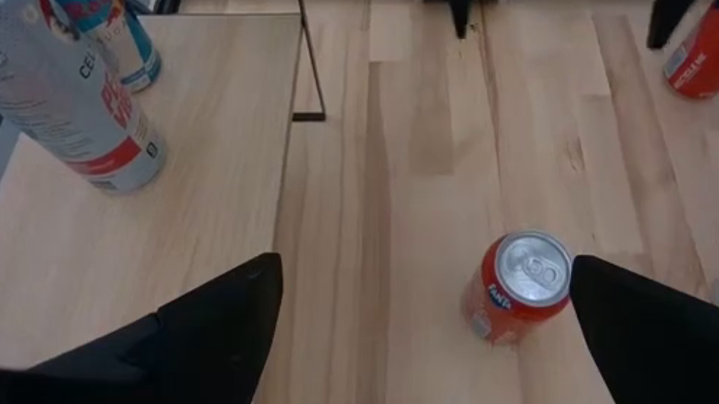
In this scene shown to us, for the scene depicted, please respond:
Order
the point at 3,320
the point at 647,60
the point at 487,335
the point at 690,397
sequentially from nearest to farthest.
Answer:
1. the point at 690,397
2. the point at 3,320
3. the point at 487,335
4. the point at 647,60

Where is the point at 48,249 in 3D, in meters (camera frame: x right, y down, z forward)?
(-0.201, 0.031, 0.315)

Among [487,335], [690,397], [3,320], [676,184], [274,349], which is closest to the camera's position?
[690,397]

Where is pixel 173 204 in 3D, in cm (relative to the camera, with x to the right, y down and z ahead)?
(-12.5, 0.2, 32.3)

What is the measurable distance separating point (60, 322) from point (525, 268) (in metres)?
0.296

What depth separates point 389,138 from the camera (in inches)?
20.06

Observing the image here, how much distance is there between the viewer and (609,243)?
1.448 ft

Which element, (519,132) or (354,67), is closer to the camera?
(519,132)

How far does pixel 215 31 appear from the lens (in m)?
0.391

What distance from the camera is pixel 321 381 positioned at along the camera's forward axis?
0.406 m

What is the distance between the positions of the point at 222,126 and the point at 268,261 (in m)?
0.269

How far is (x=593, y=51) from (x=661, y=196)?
0.199m

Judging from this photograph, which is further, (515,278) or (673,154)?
(673,154)

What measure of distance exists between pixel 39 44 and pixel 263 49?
177 mm

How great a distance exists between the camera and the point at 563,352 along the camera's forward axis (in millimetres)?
401

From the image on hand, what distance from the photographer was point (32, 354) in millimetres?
286

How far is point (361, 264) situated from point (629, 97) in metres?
0.360

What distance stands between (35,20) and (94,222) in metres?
0.143

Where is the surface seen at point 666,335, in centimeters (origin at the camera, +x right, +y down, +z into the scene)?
(5.0, 2.2, 7.3)

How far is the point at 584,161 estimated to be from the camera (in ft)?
1.581

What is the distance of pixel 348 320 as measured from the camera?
16.78 inches

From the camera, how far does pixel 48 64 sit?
0.232 m

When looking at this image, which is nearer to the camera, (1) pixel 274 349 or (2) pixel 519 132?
(1) pixel 274 349
